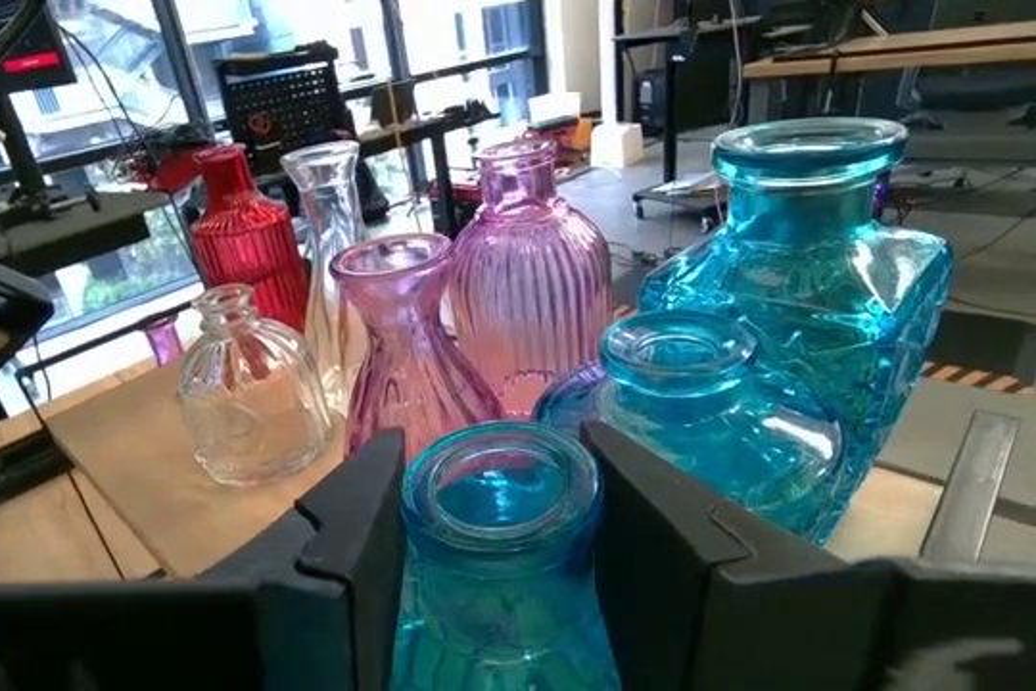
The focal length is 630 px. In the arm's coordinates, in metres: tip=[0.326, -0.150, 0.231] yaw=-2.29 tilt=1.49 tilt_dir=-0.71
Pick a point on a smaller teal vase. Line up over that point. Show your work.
Smaller teal vase: pixel (682, 413)
Spot straight below the gripper: (496, 452)
Error right in the image: about 0.041 m
Error up in the image: about 0.024 m
Image right, in the arm's axes = (cos(yaw), sin(yaw)) = (cos(-2.29), sin(-2.29)) = (-0.659, -0.752)
Image up, in the arm's axes = (-sin(yaw), cos(yaw)) = (0.752, -0.659)
Move = error right * image right + error up * image up = 0.041 * (-0.659, -0.752) + 0.024 * (0.752, -0.659) = (-0.009, -0.047) m
Goal = tip + move = (0.326, -0.150) + (-0.009, -0.047) = (0.317, -0.197) m
Length of the move = sqrt((-0.009)^2 + (-0.047)^2) = 0.048 m
Lined up before the move (within 0.02 m)? 0.048 >= 0.02, so no
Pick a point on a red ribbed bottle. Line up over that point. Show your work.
Red ribbed bottle: pixel (240, 231)
Spot straight below the gripper: (496, 452)
Error right in the image: about -0.124 m
Error up in the image: about 0.257 m
Image right, in the arm's axes = (cos(yaw), sin(yaw)) = (cos(-2.29), sin(-2.29)) = (-0.659, -0.752)
Image up, in the arm's axes = (-sin(yaw), cos(yaw)) = (0.752, -0.659)
Move = error right * image right + error up * image up = -0.124 * (-0.659, -0.752) + 0.257 * (0.752, -0.659) = (0.275, -0.076) m
Goal = tip + move = (0.326, -0.150) + (0.275, -0.076) = (0.601, -0.226) m
Length of the move = sqrt(0.275^2 + (-0.076)^2) = 0.285 m
Lined up before the move (within 0.02 m)? 0.285 >= 0.02, so no
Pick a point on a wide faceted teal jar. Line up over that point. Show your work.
Wide faceted teal jar: pixel (825, 308)
Spot straight below the gripper: (496, 452)
Error right in the image: about 0.088 m
Error up in the image: about 0.054 m
Image right, in the arm's axes = (cos(yaw), sin(yaw)) = (cos(-2.29), sin(-2.29)) = (-0.659, -0.752)
Image up, in the arm's axes = (-sin(yaw), cos(yaw)) = (0.752, -0.659)
Move = error right * image right + error up * image up = 0.088 * (-0.659, -0.752) + 0.054 * (0.752, -0.659) = (-0.017, -0.102) m
Goal = tip + move = (0.326, -0.150) + (-0.017, -0.102) = (0.309, -0.252) m
Length of the move = sqrt((-0.017)^2 + (-0.102)^2) = 0.103 m
Lined up before the move (within 0.02 m)? 0.103 >= 0.02, so no
